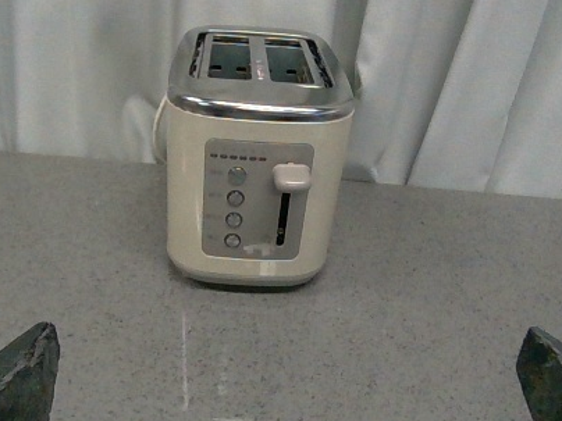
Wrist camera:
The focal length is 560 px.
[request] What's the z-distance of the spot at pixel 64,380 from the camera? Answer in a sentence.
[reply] It's 39.8 cm away.
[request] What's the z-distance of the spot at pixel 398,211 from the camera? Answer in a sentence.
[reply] It's 68.6 cm away.
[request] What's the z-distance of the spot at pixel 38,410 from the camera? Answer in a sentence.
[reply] It's 8.5 cm away.
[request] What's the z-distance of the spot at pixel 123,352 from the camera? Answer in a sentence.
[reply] It's 43.1 cm away.
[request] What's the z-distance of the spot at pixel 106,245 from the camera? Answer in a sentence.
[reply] It's 55.9 cm away.
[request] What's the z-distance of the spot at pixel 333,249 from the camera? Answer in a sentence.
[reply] It's 59.8 cm away.
